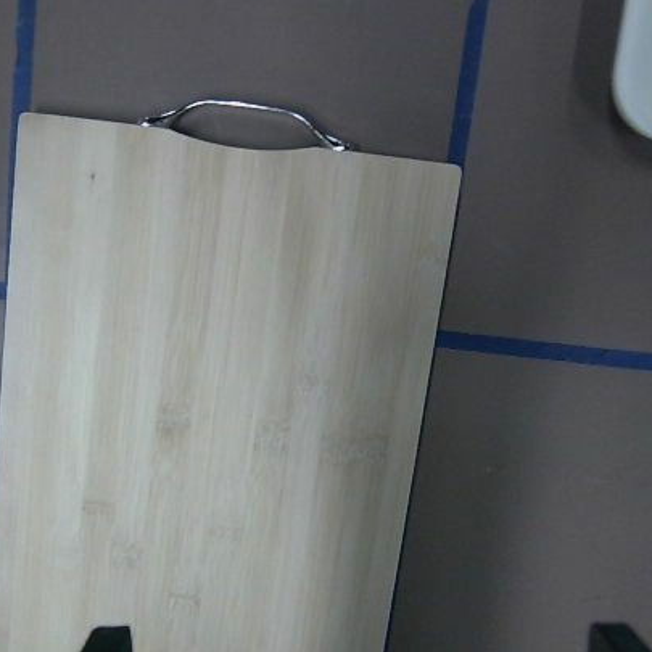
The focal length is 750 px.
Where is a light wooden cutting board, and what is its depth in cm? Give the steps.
Location: (221, 309)
Edges: (2, 392), (416, 444)
Size in pixels = sqrt((416 - 2)**2 + (444 - 392)**2) = 417 px
Actual size ~ 24.1 cm
Depth = focal length * actual size / size in pixels = 750 * 24.1 / 417 = 43.3 cm
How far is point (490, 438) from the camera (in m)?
0.435
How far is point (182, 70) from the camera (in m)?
0.405
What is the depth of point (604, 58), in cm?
39.6
